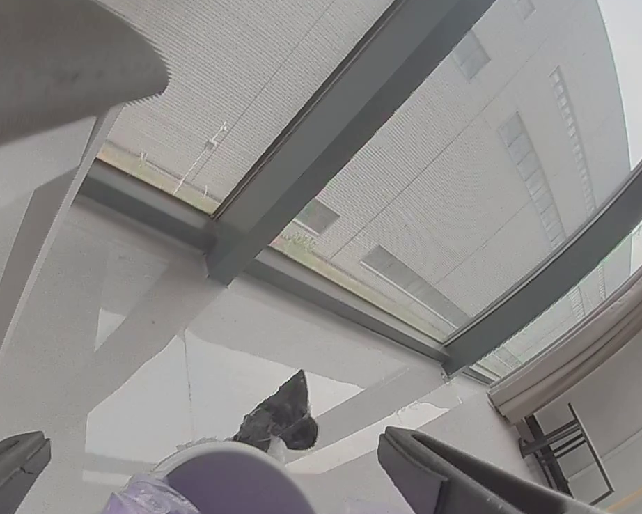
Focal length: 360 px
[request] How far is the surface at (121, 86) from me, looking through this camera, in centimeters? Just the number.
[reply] 12.7
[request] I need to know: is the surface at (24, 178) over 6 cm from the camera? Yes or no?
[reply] yes
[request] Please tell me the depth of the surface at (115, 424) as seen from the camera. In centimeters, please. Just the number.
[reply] 40.8
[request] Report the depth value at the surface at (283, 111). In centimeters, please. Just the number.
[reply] 75.2
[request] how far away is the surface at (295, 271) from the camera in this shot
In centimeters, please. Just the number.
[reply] 103.7
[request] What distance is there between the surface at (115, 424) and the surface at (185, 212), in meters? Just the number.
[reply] 0.515
